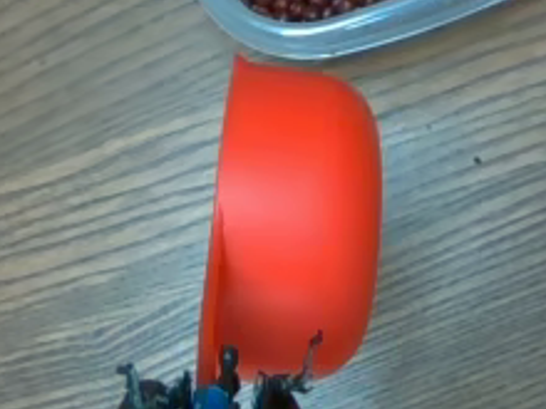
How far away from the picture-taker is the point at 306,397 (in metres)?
0.32

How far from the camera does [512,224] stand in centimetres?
31.5

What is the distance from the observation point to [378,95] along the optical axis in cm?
32.7

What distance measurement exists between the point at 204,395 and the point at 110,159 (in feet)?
0.86

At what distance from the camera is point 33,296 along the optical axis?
0.34 meters

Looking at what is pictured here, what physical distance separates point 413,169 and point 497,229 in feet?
0.13

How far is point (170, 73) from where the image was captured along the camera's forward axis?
1.113ft

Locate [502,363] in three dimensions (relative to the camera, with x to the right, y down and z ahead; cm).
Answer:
(8.5, 5.8, 31.0)

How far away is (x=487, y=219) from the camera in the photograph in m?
0.32

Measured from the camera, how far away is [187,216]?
0.33 metres

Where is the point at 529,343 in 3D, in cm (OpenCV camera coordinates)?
(9.5, 5.1, 31.0)

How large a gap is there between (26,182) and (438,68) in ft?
0.59

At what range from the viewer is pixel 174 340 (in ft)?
1.07

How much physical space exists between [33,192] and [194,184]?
0.07m

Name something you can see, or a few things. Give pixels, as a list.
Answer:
- orange scoop (294, 221)
